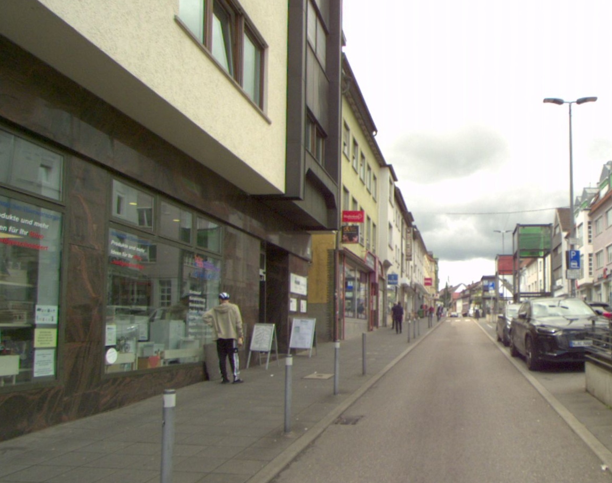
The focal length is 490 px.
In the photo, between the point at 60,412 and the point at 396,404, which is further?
the point at 396,404

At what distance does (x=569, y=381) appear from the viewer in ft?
27.3

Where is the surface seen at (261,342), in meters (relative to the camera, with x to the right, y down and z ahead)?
(-0.89, 2.30, 11.61)

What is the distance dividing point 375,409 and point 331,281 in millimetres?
11309

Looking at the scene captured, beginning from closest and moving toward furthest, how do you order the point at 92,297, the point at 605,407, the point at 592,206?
the point at 605,407
the point at 92,297
the point at 592,206

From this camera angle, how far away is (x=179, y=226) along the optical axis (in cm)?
1050

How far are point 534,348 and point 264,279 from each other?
7.93 m

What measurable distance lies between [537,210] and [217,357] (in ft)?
108

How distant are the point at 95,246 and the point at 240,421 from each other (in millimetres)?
2993

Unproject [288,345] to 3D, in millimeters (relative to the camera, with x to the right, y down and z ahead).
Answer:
(-381, 2907, 14008)

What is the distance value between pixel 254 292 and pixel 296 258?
305 centimetres

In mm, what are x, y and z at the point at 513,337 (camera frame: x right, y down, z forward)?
(5552, 2526, 12109)

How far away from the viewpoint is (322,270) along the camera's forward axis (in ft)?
62.4

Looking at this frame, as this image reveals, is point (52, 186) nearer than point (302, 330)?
Yes

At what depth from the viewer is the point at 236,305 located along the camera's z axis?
11238 mm

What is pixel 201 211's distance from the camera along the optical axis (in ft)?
32.7

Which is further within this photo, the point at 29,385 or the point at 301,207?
the point at 301,207

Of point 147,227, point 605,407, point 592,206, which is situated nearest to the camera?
point 605,407

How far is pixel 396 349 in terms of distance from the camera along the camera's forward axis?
56.3 ft

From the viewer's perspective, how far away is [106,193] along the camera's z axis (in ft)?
26.2

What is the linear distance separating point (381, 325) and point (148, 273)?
62.7ft

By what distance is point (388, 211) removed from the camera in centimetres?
2912

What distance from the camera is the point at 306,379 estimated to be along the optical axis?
10710 mm
